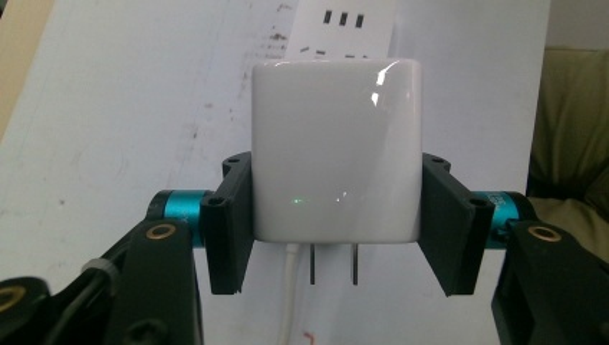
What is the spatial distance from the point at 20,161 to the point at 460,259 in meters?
0.406

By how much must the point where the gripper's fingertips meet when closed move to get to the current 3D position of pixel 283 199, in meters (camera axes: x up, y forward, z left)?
(0.000, -0.023, 0.016)

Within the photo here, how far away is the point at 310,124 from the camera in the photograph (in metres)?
0.087

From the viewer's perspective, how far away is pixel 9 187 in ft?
1.015

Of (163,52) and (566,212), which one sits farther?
(566,212)

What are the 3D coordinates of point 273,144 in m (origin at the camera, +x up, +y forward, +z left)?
(0.008, 0.089, 0.009)

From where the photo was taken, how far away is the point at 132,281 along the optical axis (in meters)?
0.057

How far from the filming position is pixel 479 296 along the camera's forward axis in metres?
0.243

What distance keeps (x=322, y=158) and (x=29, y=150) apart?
1.204 ft

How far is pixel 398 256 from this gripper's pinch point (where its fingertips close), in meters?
0.168

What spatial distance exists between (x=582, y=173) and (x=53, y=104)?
1.967 ft

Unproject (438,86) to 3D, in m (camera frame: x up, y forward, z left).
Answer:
(0.079, 0.285, -0.123)

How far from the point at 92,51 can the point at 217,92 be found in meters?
0.154

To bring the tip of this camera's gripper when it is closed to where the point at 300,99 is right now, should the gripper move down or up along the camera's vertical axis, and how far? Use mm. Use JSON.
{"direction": "up", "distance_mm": 28}

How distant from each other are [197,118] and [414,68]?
259 mm

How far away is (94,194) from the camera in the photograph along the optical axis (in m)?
0.297

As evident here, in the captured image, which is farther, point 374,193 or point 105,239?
point 105,239

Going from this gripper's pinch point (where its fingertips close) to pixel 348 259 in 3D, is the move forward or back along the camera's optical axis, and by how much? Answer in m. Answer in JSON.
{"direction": "forward", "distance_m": 0.145}

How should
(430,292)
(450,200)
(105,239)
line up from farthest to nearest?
(105,239) → (430,292) → (450,200)

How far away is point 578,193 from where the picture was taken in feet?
1.247

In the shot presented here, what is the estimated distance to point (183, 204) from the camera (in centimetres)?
8.6

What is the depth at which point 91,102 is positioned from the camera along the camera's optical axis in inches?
12.63

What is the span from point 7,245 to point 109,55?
0.211 m

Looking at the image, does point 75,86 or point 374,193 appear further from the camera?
point 75,86

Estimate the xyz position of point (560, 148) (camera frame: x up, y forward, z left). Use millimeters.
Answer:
(28, 365, -302)

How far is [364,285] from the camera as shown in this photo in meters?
0.253

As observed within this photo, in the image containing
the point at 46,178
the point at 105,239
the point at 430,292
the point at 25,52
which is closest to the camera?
the point at 430,292
